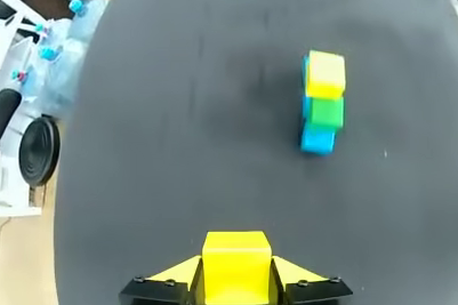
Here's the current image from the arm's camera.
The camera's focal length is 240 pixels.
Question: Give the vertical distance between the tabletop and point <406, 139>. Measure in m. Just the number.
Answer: 0.000

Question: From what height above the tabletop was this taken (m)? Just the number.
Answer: 0.266

